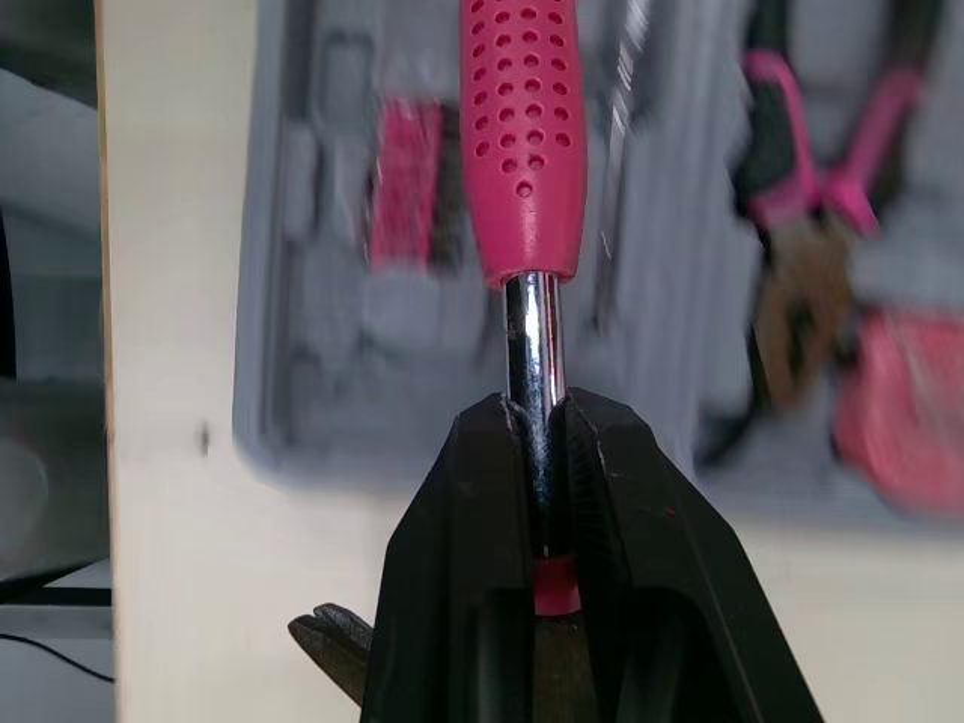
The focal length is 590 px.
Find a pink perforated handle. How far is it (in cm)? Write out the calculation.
Location: (523, 106)
Endpoints: (463, 144), (585, 140)
Span in pixels = √((585 − 463)² + (144 − 140)²) = 122 px
Physical span ≈ 2.1 cm
Depth = focal length × physical span / span in pixels = 590 × 2.1 / 122 = 10.2 cm
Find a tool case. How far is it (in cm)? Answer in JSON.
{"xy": [363, 354], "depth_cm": 16.3}
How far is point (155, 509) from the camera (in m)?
0.179
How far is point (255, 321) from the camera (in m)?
0.164
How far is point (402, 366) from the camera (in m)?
0.164
